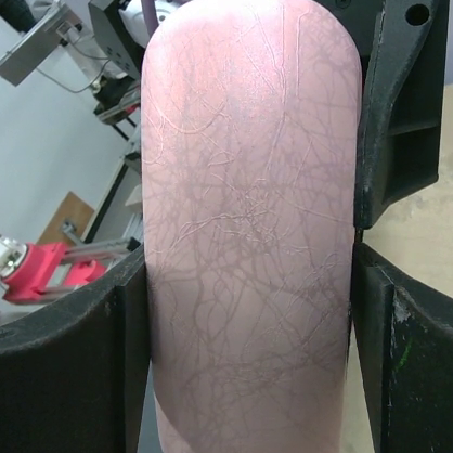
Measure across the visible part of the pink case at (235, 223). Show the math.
Physical size: about 5.4 cm
Endpoints: (145, 223), (351, 223)
Size in the image = 351 - 145 = 206 px
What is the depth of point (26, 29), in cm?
117.1
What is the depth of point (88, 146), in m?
3.246
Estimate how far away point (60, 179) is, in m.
3.067
